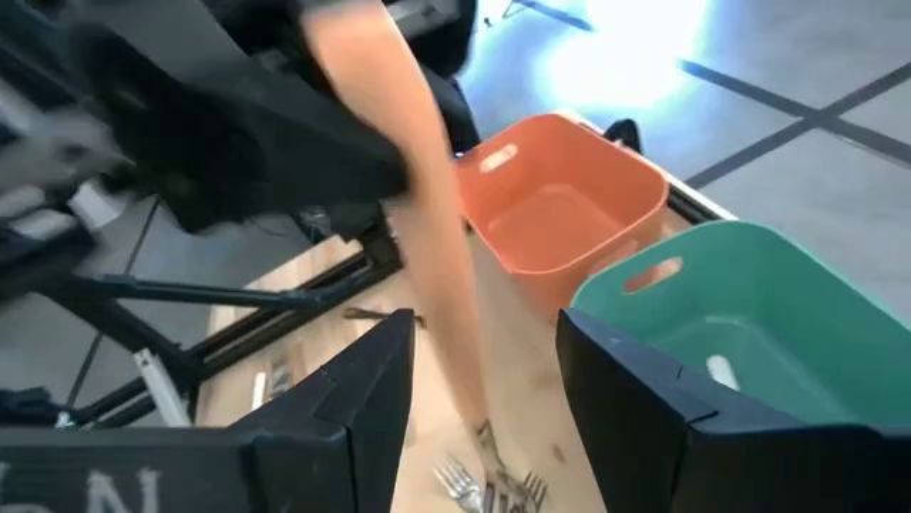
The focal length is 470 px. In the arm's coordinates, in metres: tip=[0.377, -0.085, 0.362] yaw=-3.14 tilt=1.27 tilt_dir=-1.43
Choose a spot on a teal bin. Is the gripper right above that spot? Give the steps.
Teal bin: pixel (757, 318)
Going straight down, the gripper lands at: (500, 334)
Error right in the picture ≈ 0.156 m
Error up in the picture ≈ 0.230 m
Picture right, in the arm's axes = (cos(yaw), sin(yaw)) = (cos(-3.14), sin(-3.14)) = (-1.000, -0.002)
Picture up, in the arm's axes = (-sin(yaw), cos(yaw)) = (0.002, -1.000)
Move = error right × picture right + error up × picture up = 0.156 × (-1.000, -0.002) + 0.230 × (0.002, -1.000) = (-0.156, -0.230) m
Target = tip + move = (0.377, -0.085) + (-0.156, -0.230) = (0.221, -0.315) m
Length of the move = √((-0.156)² + (-0.230)²) = 0.278 m
Lined up (within 0.02 m)? 0.278 ≥ 0.02, so no
